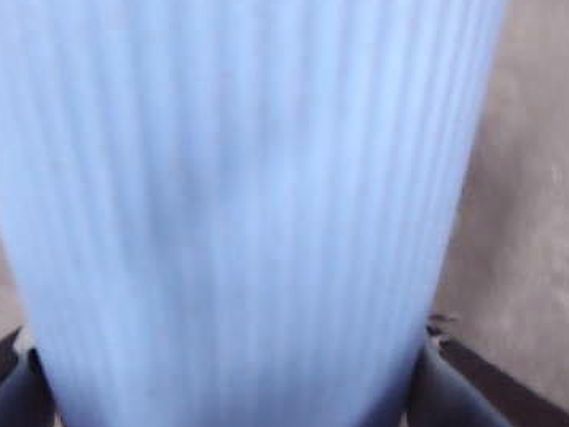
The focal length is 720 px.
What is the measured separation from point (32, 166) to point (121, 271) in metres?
0.015

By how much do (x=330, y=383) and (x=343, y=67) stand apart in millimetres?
44

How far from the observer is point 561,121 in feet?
0.841

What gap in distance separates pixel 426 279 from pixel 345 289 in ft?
0.059

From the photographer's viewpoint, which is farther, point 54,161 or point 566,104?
point 566,104

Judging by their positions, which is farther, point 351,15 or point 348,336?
point 348,336

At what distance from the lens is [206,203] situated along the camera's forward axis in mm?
71

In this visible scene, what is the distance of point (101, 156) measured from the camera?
0.069m

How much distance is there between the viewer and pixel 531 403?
10.1cm

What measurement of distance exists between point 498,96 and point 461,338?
0.100m

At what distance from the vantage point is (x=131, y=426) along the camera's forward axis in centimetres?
9.4

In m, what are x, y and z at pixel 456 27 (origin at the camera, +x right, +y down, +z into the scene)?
(0.017, -0.018, 0.072)

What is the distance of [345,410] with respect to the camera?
9.8 centimetres

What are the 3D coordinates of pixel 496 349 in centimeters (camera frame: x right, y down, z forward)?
(5.8, 3.7, 20.3)

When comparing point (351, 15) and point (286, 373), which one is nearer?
point (351, 15)

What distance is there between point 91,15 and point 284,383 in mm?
50

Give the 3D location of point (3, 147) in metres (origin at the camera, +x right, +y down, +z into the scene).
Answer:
(-0.030, -0.007, 0.074)

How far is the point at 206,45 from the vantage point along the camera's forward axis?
0.062 metres

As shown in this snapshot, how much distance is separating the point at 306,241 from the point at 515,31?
23.6cm

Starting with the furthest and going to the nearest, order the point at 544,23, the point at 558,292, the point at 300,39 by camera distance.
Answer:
the point at 544,23 > the point at 558,292 > the point at 300,39

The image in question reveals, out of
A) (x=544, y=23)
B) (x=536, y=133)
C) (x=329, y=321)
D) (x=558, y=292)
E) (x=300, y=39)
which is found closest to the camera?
(x=300, y=39)

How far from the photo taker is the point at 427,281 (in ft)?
0.320

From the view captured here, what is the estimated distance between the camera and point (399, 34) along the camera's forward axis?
6.7 centimetres
